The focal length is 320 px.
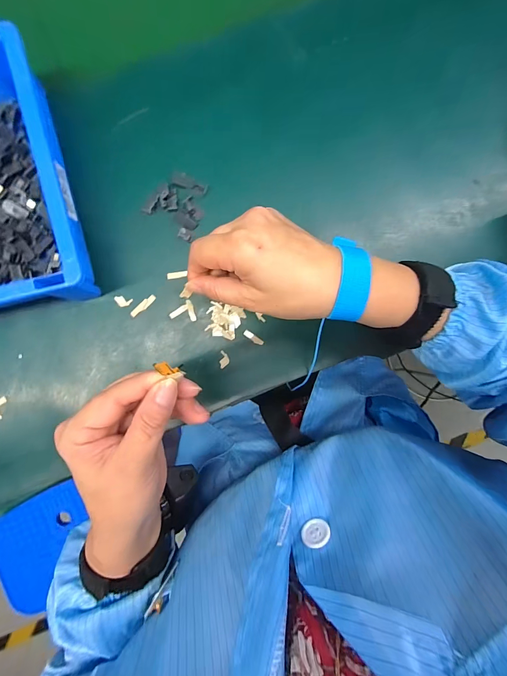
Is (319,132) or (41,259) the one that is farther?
(319,132)

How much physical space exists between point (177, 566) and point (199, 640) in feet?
0.200

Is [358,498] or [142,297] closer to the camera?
[358,498]

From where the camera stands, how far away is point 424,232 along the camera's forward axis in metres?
0.328

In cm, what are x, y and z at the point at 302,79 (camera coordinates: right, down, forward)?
(4.8, -25.5, 31.3)

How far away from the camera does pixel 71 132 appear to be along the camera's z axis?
30.5cm

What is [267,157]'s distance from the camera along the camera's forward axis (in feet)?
1.054

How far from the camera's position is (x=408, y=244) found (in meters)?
0.327

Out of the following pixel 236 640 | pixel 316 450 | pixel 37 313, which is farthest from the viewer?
pixel 37 313

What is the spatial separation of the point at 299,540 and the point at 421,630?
0.276 ft

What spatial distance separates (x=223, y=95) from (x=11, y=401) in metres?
0.368

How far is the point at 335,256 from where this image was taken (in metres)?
0.205

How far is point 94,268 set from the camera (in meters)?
0.305

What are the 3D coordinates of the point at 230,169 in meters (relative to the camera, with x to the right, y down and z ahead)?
(-0.023, -0.170, 0.319)

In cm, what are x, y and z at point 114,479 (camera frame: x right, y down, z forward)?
(-8.1, 8.2, 18.4)

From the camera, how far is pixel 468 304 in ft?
0.690

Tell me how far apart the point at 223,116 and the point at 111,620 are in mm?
436

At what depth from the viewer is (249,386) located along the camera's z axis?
1.074 feet

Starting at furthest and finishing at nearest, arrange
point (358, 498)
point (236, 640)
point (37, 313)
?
point (37, 313) > point (358, 498) > point (236, 640)

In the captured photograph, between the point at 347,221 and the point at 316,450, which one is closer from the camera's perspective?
the point at 316,450

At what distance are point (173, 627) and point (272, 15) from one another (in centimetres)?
52.4

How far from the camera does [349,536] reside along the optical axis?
0.668 feet

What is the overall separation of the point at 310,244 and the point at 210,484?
1.030 feet
